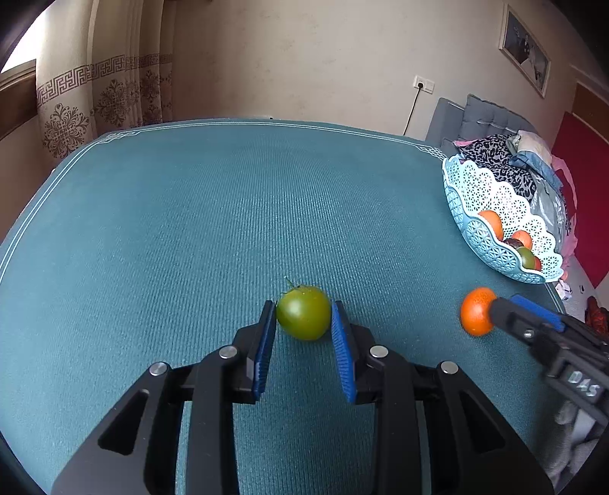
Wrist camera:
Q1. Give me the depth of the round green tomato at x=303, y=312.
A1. 11.7 cm

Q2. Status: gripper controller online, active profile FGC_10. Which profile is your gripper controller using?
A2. FGC_10

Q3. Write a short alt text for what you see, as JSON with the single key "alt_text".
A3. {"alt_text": "Robot gripper around a round green fruit on a teal tabletop, with a lattice basket of fruit to the right"}

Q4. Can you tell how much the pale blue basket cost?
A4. No, I can't tell its price from a photo.

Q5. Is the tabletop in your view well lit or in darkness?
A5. Well lit

